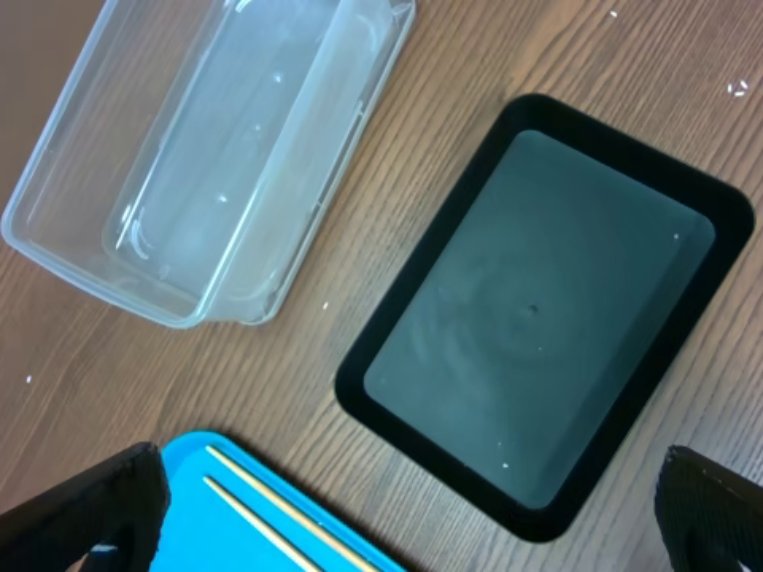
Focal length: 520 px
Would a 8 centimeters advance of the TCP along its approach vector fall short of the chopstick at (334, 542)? yes
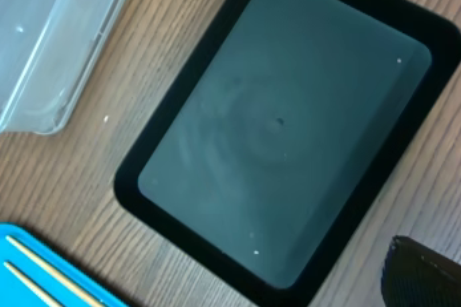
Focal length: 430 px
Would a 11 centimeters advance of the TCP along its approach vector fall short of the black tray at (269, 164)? yes
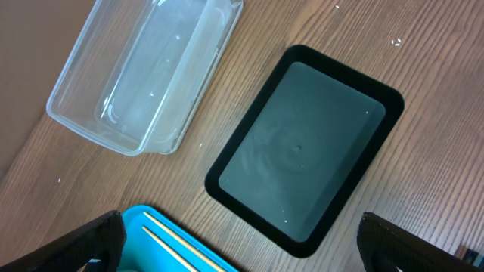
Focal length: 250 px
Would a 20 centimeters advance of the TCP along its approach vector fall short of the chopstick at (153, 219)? yes
